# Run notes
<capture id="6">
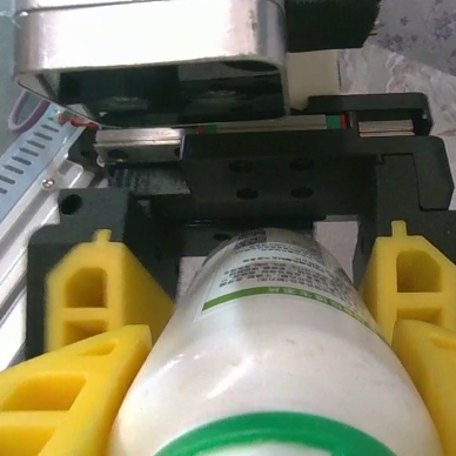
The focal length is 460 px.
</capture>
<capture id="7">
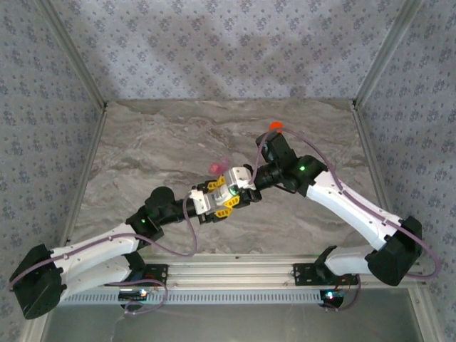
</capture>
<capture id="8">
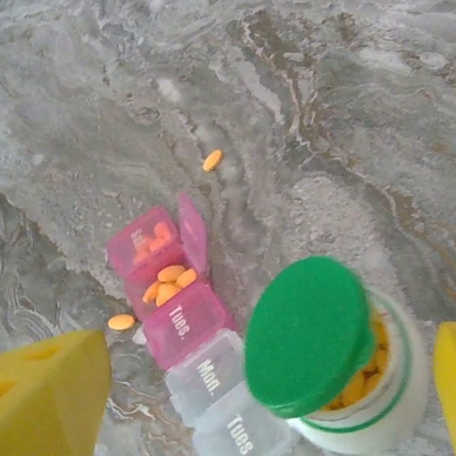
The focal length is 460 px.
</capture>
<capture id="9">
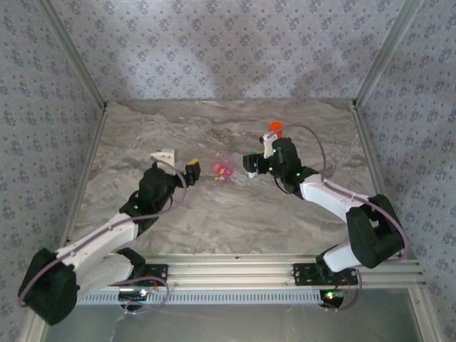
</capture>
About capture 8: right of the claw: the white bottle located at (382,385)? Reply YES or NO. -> YES.
